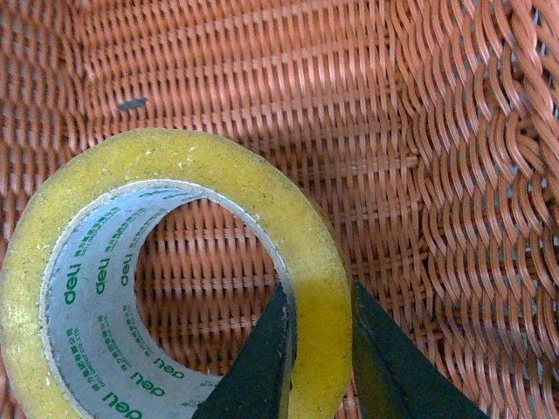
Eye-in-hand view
Find the depth of the tape seen at (202, 183). Use inches.
about 3.7 in

camera to the surface at (417, 399) distance pls
Use inches.
about 2.4 in

What's the distance to the surface at (325, 382) from the camera position, in inches?
about 3.5 in

